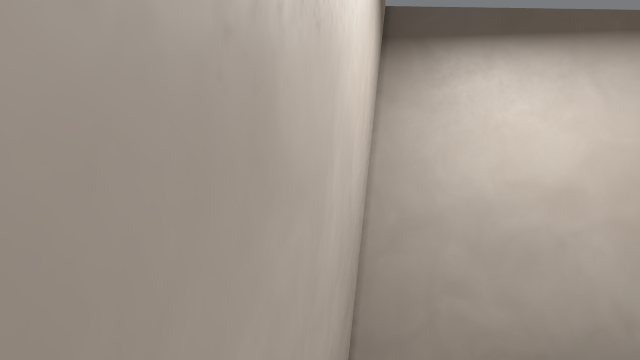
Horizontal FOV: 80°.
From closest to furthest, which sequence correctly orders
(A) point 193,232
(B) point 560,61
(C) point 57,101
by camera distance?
(C) point 57,101, (A) point 193,232, (B) point 560,61

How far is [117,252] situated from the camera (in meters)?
0.238

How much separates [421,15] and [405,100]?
63.3cm

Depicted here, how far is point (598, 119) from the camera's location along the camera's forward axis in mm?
2475

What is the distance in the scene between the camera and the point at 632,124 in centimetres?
243.8

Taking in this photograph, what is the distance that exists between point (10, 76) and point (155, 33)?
4.25 inches

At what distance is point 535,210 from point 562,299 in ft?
1.878

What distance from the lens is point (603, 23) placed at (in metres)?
2.530

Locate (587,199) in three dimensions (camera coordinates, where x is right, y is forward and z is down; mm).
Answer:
(1705, 2438, 124)

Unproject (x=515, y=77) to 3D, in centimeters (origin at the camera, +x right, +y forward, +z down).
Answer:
(132.4, 259.0, -69.4)

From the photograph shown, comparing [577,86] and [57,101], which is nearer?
[57,101]

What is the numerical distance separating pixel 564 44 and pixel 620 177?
0.940 meters

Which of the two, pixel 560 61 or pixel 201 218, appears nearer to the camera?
pixel 201 218

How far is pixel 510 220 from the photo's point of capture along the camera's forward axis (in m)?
2.503

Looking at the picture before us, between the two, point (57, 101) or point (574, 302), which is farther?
point (574, 302)

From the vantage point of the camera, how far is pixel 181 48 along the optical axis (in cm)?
28.4

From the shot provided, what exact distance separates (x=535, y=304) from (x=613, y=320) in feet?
1.460

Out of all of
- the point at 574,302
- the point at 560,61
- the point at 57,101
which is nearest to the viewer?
the point at 57,101

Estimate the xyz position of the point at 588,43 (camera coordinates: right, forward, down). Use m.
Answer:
(1.778, 2.533, -0.904)

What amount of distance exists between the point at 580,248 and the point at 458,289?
0.795 metres

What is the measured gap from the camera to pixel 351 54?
122.4cm

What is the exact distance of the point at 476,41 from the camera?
8.726 feet

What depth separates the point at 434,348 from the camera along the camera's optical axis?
8.209ft
